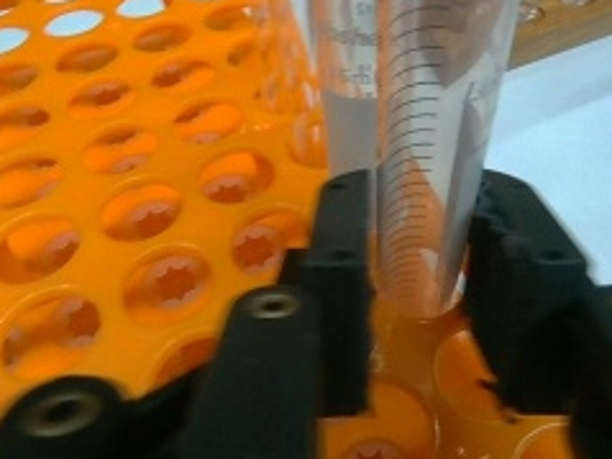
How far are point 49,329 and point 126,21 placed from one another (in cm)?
10.9

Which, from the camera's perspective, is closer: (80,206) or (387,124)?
(387,124)

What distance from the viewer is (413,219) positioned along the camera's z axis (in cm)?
7.8

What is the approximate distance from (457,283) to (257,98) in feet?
0.276

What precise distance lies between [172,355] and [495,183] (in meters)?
0.066

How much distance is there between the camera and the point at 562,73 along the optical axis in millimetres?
225

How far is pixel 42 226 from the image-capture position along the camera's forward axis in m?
0.130

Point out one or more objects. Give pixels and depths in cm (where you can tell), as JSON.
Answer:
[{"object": "clear red-capped tube", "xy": [428, 124]}, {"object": "orange rack", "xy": [19, 150], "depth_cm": 14.6}]

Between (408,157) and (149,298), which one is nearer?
(408,157)

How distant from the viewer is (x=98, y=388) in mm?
65

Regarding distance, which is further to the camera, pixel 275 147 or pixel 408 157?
pixel 275 147

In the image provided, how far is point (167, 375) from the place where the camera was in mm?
106

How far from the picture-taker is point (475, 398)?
0.089 metres

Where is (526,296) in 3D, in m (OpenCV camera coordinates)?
(0.028, 0.009, 0.069)

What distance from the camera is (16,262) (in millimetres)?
127

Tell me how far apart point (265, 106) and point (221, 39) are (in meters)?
0.036

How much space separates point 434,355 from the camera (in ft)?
0.296

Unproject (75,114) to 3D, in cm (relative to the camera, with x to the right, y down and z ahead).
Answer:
(-6.1, -3.1, 15.5)
